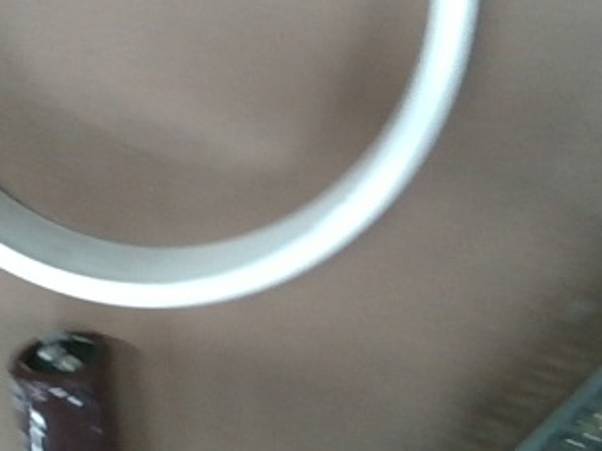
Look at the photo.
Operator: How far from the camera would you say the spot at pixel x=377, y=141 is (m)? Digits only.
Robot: 0.207
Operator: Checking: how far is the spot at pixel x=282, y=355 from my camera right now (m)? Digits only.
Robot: 0.233
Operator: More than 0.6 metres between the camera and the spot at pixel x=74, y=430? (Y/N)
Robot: N.
